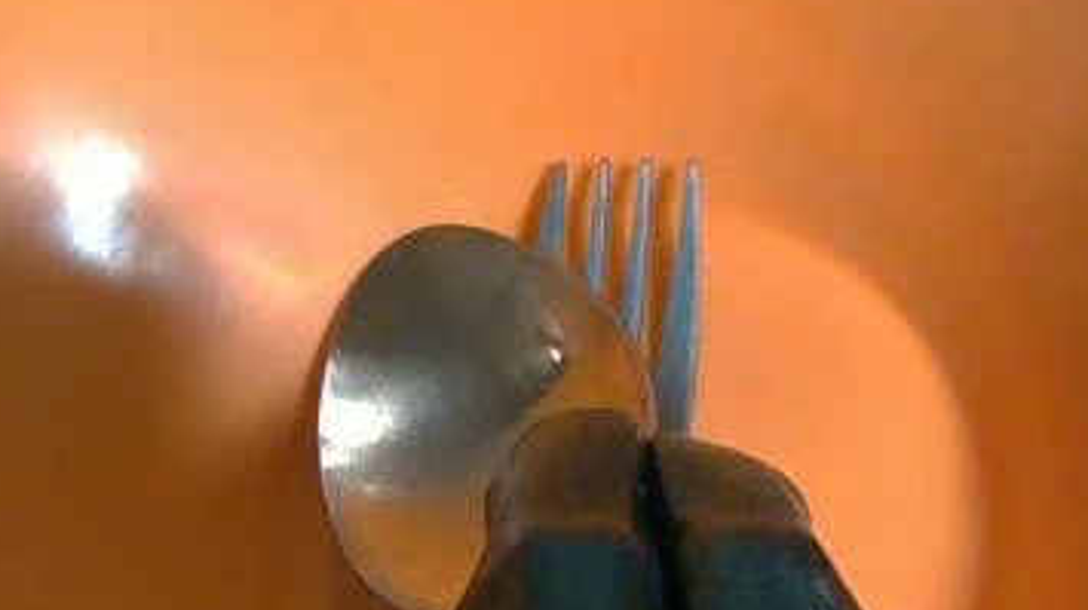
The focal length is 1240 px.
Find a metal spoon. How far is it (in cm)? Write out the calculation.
Position in the image: (439, 409)
Edge pixels: (331, 518), (575, 277)
Span in the image = √((575 − 331)² + (518 − 277)²) = 343 px
Physical span ≈ 4.3 cm
Depth = focal length × physical span ÷ span in the image = 1240 × 4.3 ÷ 343 = 15.5 cm
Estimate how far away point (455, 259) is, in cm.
16.4
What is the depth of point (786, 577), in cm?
7.1
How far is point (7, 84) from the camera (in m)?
0.15
